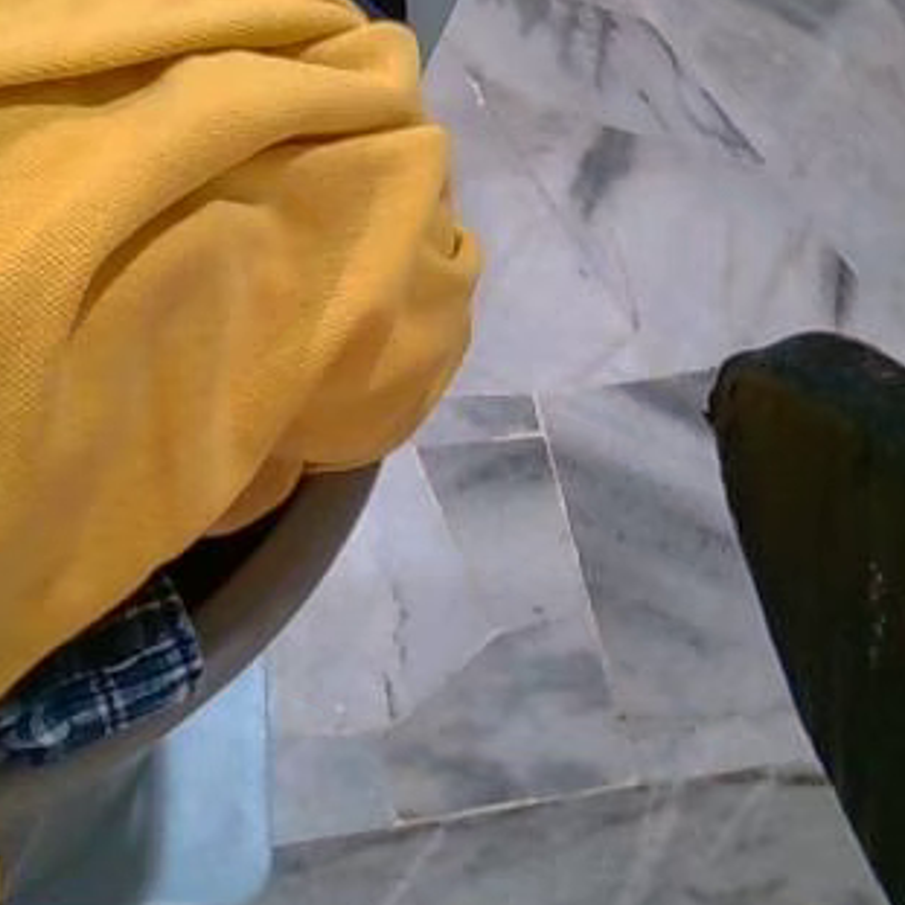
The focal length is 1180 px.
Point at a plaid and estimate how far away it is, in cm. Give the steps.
Position in the image: (126, 670)
Opposite edges: (6, 765), (189, 621)
Size in pixels = sqrt((189 - 6)**2 + (765 - 621)**2) = 233 px
Physical size ~ 4.4 cm
Distance from the camera = focal length * physical size / size in pixels = 1180 * 4.4 / 233 = 22.3 cm
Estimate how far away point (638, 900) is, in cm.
85.3
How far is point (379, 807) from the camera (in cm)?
85.2
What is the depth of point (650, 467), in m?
1.085
